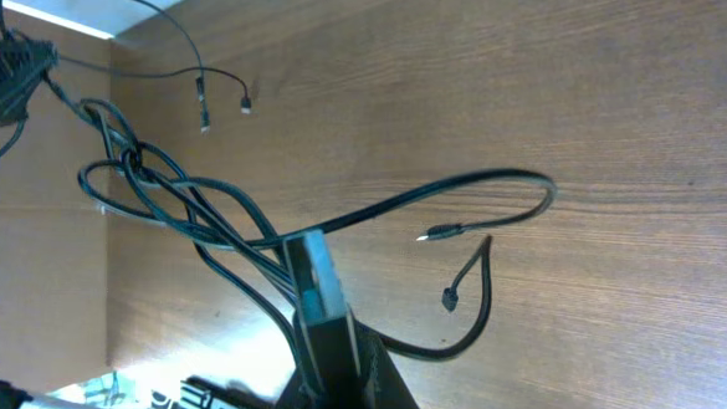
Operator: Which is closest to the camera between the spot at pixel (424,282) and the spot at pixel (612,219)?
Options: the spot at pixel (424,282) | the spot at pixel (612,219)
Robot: the spot at pixel (612,219)
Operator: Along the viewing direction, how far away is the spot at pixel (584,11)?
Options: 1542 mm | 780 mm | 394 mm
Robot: 394 mm
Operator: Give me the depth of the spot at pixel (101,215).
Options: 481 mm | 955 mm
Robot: 955 mm
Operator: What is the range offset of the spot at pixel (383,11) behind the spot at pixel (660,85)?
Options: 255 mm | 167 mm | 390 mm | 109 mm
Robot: 167 mm
